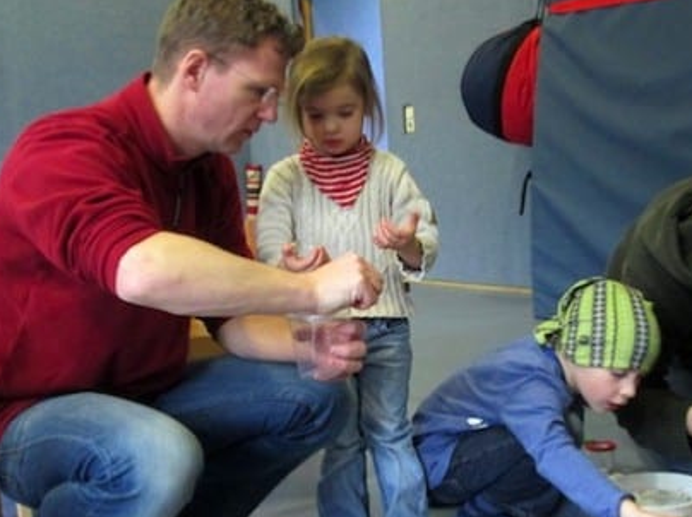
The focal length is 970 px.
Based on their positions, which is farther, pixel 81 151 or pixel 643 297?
pixel 643 297

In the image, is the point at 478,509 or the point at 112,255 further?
the point at 478,509

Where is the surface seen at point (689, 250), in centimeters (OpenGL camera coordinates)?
(82, 2, -229)

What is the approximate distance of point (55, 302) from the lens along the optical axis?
1.73m

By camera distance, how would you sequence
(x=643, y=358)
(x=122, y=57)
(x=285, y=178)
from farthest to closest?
(x=122, y=57) > (x=285, y=178) > (x=643, y=358)

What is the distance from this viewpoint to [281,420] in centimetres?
193

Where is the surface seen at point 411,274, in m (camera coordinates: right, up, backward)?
(0.15, -0.04, -2.13)

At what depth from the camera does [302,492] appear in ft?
8.51

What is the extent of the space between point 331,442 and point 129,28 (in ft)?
18.8

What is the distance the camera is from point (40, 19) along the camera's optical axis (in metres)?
6.93

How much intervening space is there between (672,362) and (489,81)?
256 centimetres

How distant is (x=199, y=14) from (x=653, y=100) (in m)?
2.91

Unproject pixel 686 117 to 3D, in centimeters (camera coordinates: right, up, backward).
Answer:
(142, 59, -403)

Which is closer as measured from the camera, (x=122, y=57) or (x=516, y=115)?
(x=516, y=115)

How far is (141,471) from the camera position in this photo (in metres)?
1.62

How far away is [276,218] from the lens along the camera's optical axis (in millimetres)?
2232

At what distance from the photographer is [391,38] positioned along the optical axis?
6194 millimetres

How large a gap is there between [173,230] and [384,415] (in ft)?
2.13

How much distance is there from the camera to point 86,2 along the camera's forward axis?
23.2 ft

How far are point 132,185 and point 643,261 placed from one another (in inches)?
49.7

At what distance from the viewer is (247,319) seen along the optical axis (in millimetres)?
2080

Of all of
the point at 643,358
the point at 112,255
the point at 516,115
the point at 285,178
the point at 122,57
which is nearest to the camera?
the point at 112,255

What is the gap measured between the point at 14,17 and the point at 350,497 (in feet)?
18.4
